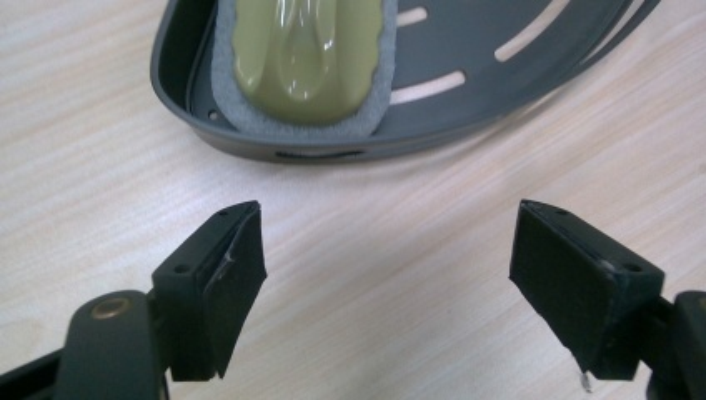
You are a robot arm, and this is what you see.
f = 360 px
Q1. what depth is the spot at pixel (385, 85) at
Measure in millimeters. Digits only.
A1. 162

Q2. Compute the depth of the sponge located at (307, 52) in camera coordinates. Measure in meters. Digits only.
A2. 0.137

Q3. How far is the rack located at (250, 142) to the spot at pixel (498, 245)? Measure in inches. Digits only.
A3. 5.2

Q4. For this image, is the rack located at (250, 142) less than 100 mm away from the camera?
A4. No.

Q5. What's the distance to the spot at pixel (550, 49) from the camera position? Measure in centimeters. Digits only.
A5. 20.0

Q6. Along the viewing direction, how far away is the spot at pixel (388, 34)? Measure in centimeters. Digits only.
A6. 16.5

